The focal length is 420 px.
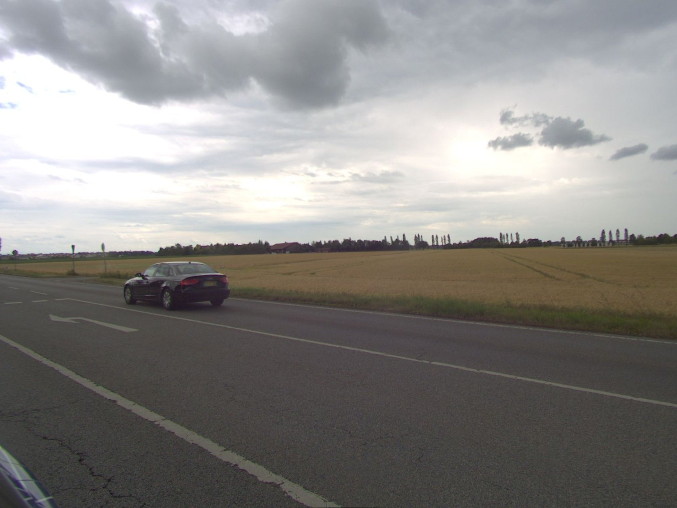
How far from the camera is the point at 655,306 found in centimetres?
1152

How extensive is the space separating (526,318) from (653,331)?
2.35m

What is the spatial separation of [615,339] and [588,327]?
1.00 m

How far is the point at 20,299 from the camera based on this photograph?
17.9 meters

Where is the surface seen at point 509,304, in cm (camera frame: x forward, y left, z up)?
(1315, -537, -152)

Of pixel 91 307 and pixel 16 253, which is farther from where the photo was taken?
pixel 16 253

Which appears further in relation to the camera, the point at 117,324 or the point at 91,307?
the point at 91,307

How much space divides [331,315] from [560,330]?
546cm

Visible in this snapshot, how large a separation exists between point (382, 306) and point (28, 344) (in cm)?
826

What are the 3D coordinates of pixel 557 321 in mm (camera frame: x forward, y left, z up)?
(9054, -4731, -1429)

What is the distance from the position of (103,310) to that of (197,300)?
434 cm

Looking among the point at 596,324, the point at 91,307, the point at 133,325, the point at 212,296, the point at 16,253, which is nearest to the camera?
the point at 596,324

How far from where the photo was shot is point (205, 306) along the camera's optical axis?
1112 centimetres

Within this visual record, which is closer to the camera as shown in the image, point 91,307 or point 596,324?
point 596,324

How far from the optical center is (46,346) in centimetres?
751

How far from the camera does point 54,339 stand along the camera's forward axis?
8301 millimetres

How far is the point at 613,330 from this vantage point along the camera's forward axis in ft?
26.6

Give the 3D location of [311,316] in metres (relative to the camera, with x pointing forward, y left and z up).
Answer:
(11.12, 0.72, -1.60)

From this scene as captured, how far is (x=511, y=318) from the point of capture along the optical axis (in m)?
9.59

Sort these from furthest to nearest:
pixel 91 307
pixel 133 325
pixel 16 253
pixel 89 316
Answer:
1. pixel 16 253
2. pixel 91 307
3. pixel 89 316
4. pixel 133 325

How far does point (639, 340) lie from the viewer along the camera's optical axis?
24.0ft

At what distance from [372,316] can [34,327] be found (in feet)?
26.2

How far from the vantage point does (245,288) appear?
38.3ft
